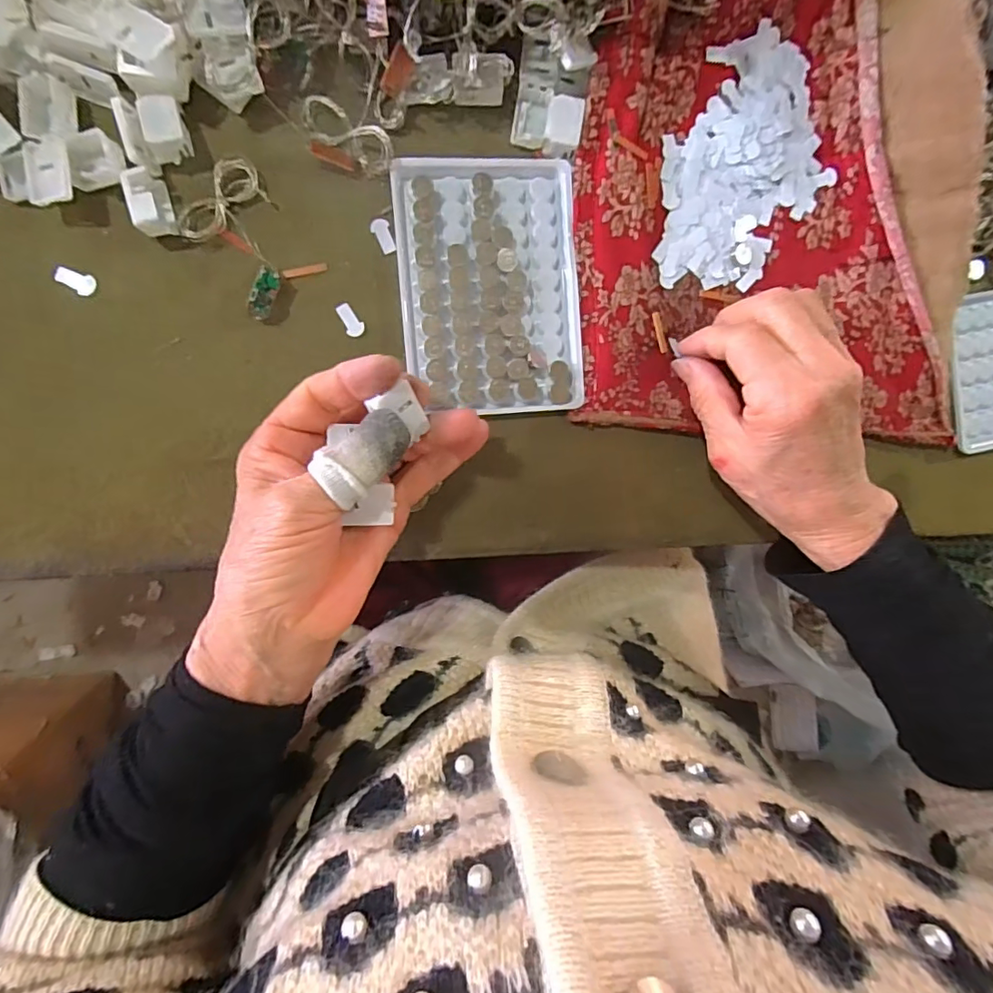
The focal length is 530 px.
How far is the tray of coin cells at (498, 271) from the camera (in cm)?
27.9
